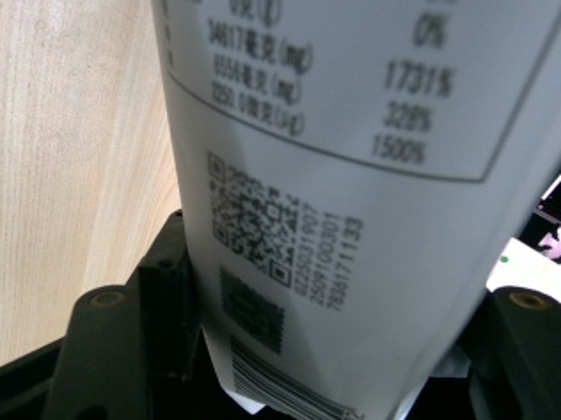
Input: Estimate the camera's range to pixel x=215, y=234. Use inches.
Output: Somewhere near 2.7 in.
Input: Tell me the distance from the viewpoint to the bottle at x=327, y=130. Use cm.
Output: I'd estimate 4.8 cm.
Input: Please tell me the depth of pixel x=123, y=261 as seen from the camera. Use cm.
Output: I'd estimate 27.0 cm.
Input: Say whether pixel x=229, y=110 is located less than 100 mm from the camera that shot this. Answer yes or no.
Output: yes
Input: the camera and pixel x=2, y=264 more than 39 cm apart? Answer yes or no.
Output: no
